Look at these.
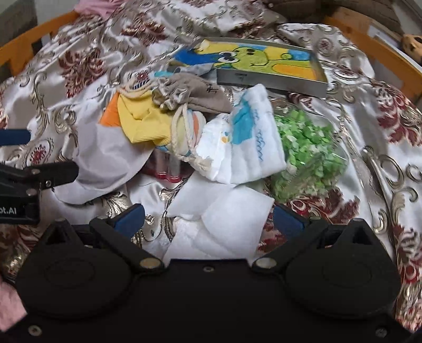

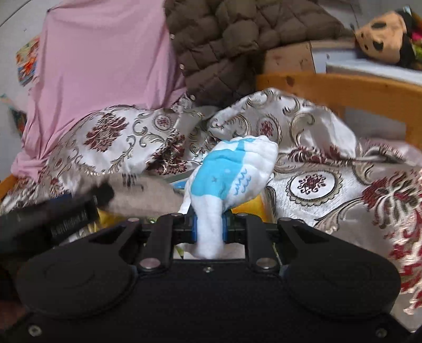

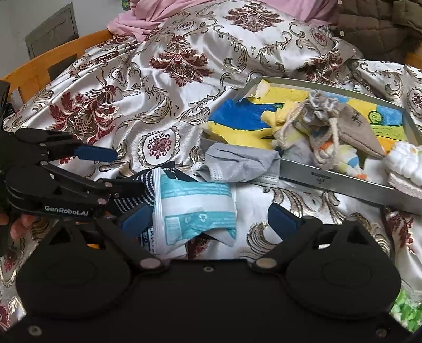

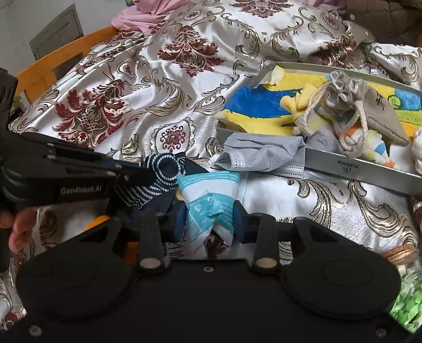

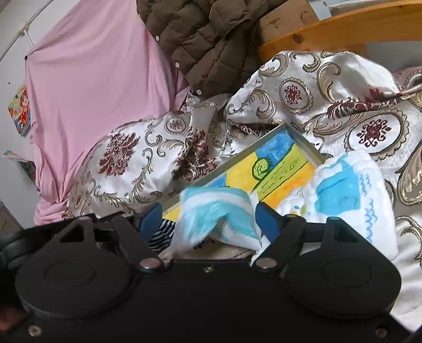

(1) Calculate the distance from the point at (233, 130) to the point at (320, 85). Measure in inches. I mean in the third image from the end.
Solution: In the real scene, the point at (233, 130) and the point at (320, 85) are separated by 10.0 inches, point to point.
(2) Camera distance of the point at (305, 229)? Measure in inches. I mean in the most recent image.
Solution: The photo places the point at (305, 229) at a depth of 3.1 inches.
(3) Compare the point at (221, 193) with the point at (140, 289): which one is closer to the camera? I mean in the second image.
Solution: Measured from the camera, the closer of the point at (221, 193) and the point at (140, 289) is the point at (140, 289).
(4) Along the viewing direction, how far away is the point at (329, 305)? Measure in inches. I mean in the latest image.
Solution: In camera coordinates, the point at (329, 305) has a depth of 1.4 inches.
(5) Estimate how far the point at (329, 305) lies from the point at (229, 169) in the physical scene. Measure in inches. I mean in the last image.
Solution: The segment joining the point at (229, 169) and the point at (329, 305) has a length of 14.1 inches.
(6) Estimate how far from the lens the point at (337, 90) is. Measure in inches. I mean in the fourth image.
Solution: The distance between the lens and the point at (337, 90) is 7.6 inches.
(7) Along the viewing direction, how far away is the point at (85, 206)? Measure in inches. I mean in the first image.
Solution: The camera depth at the point at (85, 206) is 7.8 inches.
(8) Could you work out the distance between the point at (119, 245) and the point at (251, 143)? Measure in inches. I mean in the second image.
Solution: Measured point to point, the point at (119, 245) and the point at (251, 143) are 4.2 inches apart.
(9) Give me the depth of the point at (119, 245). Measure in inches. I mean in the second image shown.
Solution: The camera is separated from the point at (119, 245) by 2.5 inches.
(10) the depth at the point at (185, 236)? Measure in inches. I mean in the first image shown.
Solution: The depth of the point at (185, 236) is 7.9 inches.
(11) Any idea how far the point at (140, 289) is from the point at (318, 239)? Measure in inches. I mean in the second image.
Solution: As the crow flies, the point at (140, 289) to the point at (318, 239) is 2.7 inches.
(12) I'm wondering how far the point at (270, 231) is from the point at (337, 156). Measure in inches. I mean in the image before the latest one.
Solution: From the point at (337, 156) to the point at (270, 231) it is 6.8 inches.
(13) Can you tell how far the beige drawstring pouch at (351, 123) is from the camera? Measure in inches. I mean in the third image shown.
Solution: The photo places the beige drawstring pouch at (351, 123) at a depth of 8.8 inches.
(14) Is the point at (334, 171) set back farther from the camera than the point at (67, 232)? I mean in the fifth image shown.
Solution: Yes.
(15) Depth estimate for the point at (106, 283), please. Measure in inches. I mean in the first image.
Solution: The camera's distance to the point at (106, 283) comes out to 1.6 inches.
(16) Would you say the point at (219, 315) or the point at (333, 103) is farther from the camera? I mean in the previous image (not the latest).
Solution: Given the point at (219, 315) and the point at (333, 103), the farther one from the lens is the point at (333, 103).
